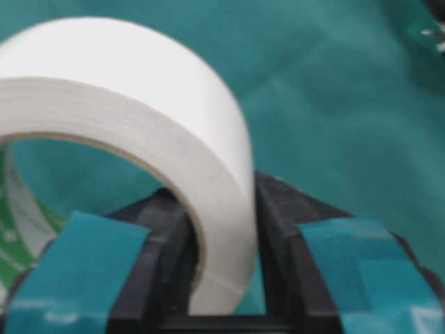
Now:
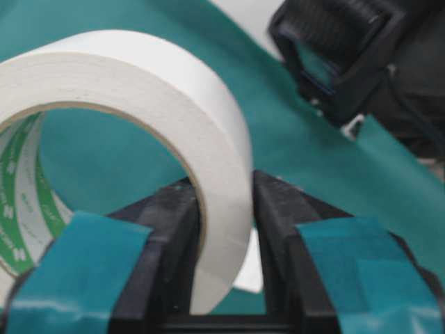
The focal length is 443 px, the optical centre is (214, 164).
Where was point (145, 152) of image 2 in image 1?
hidden
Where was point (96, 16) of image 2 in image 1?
out of view
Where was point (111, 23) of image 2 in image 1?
out of view
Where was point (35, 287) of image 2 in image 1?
on the gripper
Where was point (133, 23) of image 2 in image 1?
out of view
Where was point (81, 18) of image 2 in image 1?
out of view
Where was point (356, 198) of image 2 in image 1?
[406, 166]
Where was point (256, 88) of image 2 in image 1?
[327, 21]
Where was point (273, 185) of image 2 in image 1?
on the gripper
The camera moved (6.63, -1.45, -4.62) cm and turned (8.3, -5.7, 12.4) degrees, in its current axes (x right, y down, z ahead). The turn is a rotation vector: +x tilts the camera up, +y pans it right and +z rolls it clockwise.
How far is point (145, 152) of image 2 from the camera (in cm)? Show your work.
Same point in image 1: hidden, so can't triangulate
Depth by eye: about 43.1 cm
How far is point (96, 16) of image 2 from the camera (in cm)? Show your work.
Same point in image 1: out of view, so can't triangulate
Depth by eye: about 45.5 cm
